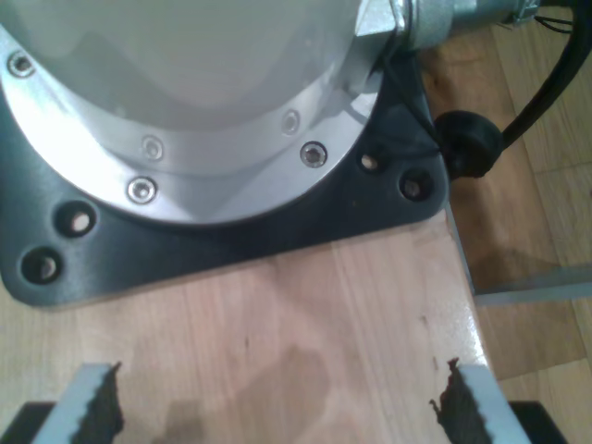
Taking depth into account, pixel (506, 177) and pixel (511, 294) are 0.415 m apart.
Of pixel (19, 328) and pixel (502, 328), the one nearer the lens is pixel (19, 328).
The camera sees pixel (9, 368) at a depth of 0.177 m.
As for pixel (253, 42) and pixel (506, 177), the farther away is pixel (506, 177).
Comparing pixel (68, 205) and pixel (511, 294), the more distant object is pixel (511, 294).
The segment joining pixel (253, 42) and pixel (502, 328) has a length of 0.938 m.
